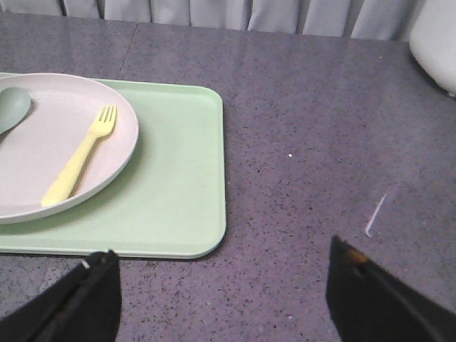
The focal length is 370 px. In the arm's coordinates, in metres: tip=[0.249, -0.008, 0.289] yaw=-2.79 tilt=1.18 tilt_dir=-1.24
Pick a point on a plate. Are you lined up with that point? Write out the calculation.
Plate: at (35, 162)
Going straight down, the gripper lands: below the image
Offset right in the image ~ -0.181 m
Offset up in the image ~ 0.228 m
Image right, in the arm's axes = (cos(yaw), sin(yaw)) = (cos(-2.79), sin(-2.79)) = (-0.939, -0.344)
Image up, in the arm's axes = (-sin(yaw), cos(yaw)) = (0.344, -0.939)
Move = offset right * image right + offset up * image up = -0.181 * (-0.939, -0.344) + 0.228 * (0.344, -0.939) = (0.248, -0.152) m
Goal = tip + move = (0.249, -0.008) + (0.248, -0.152) = (0.497, -0.160) m
Length of the move = sqrt(0.248**2 + (-0.152)**2) = 0.291 m
Lined up (within 0.02 m)? 0.291 >= 0.02, so no
